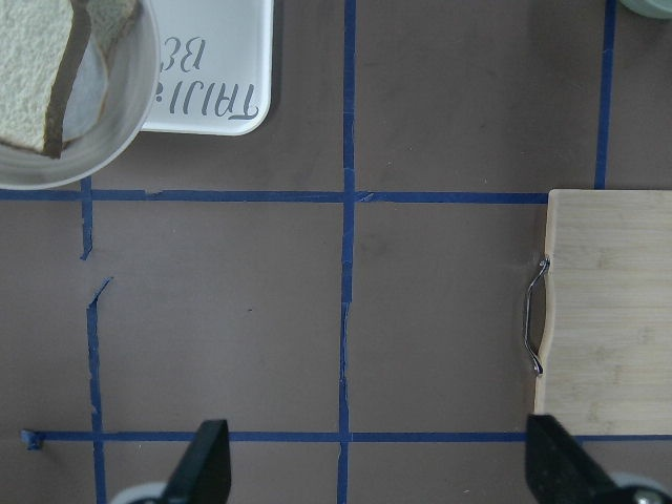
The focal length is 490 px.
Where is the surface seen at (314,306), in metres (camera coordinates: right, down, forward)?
(-0.027, 0.055, 0.469)

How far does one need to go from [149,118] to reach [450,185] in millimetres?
285

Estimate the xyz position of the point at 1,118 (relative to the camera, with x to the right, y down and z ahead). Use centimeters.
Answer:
(-19.8, -7.6, 28.1)

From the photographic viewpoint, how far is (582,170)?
18.01 inches

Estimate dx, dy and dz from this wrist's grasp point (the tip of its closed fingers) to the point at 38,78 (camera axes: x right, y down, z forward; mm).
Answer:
(-186, -158, 118)

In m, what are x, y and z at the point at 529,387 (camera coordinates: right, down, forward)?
(0.186, 0.138, 0.482)

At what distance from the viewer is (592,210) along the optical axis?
44.7cm

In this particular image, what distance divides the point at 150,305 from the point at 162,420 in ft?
0.383

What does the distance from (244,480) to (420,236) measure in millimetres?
302

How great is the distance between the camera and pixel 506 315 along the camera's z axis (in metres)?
0.473

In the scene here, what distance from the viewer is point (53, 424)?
1.560 ft

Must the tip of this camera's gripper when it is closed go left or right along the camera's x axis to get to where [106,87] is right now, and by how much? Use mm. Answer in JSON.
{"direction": "left", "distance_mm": 167}

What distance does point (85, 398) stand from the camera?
0.472 meters

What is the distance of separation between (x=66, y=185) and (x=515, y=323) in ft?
1.461

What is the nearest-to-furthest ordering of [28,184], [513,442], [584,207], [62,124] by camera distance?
1. [62,124]
2. [28,184]
3. [584,207]
4. [513,442]

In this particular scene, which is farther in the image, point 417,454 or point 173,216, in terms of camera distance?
point 417,454

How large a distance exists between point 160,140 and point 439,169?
261 mm

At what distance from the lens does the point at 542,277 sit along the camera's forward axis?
467 mm

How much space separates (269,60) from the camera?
437 mm

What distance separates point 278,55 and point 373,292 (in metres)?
0.237

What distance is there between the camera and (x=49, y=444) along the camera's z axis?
0.478 m

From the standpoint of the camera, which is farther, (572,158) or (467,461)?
(467,461)

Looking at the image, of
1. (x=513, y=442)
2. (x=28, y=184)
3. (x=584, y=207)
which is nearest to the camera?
(x=28, y=184)

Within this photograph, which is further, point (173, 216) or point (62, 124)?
point (173, 216)

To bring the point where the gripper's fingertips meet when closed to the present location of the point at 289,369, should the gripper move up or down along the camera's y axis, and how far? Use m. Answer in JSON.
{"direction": "down", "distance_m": 0.058}

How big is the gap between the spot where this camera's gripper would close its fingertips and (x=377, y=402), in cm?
33.7

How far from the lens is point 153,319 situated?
464 millimetres
